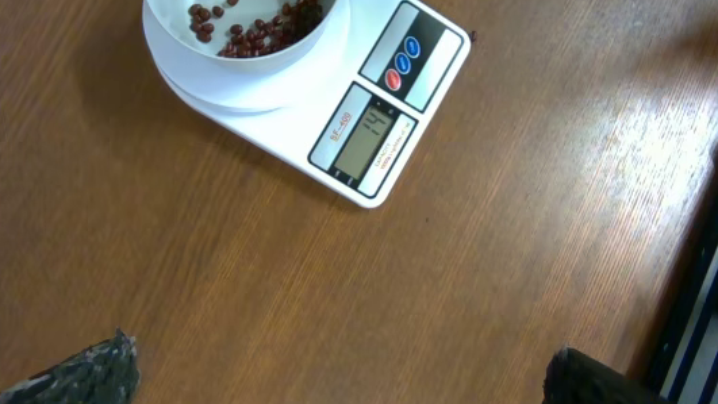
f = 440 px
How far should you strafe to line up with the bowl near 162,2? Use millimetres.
left: 113 millimetres
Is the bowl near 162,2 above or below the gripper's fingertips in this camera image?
above
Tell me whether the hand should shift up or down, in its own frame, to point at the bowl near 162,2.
up
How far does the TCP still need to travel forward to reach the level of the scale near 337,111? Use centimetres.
roughly 24.2 centimetres
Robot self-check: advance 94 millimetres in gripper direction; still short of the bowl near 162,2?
yes
